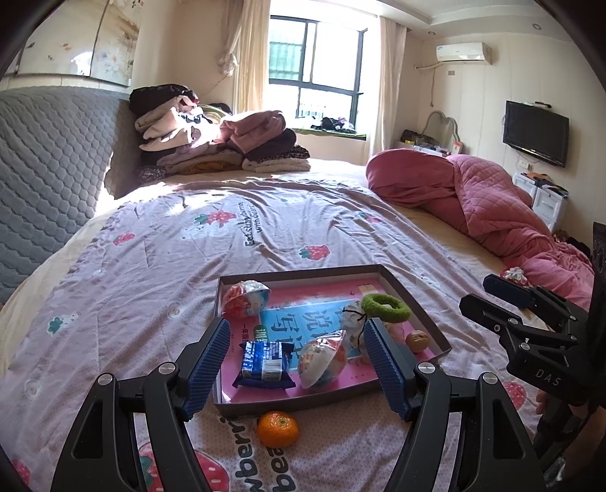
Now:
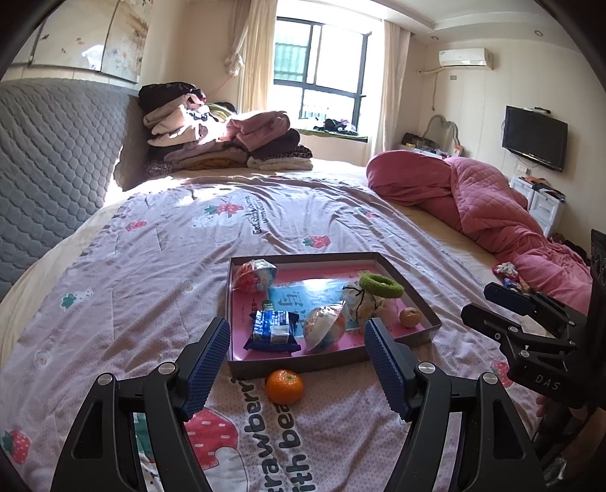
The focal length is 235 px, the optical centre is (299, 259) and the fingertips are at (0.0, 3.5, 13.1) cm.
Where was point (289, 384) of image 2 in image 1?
[281, 430]
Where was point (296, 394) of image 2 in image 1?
[290, 438]
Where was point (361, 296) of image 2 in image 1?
[363, 321]
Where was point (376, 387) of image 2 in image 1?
[378, 425]
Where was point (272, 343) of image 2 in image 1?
[264, 380]
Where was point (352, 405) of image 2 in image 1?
[352, 447]
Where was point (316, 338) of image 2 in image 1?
[313, 377]
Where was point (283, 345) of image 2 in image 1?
[276, 382]
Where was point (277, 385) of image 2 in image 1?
[268, 430]
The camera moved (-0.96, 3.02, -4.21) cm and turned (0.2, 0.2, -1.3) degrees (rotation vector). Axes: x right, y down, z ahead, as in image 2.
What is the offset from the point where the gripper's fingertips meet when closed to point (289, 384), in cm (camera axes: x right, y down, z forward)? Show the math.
In image 1: (281, 430)
Lens distortion: too large to triangulate
Estimated depth ≈ 21.6 cm
Right of the camera ≈ -1.1 cm
Down from the camera ≈ 12.8 cm
Offset = (right, down, depth) - fingertips = (-1.1, 12.8, 21.6) - (0.0, 3.5, 13.1) = (-1.1, 9.3, 8.5) cm
Between the fingers? no
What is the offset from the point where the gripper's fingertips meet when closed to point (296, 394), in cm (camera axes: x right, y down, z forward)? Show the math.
In image 1: (290, 438)
Lens distortion: too large to triangulate
Estimated depth ≈ 21.4 cm
Right of the camera ≈ -0.3 cm
Down from the camera ≈ 13.9 cm
Offset = (right, down, depth) - fingertips = (-0.3, 13.9, 21.4) - (0.0, 3.5, 13.1) = (-0.3, 10.4, 8.3) cm
Between the fingers? no
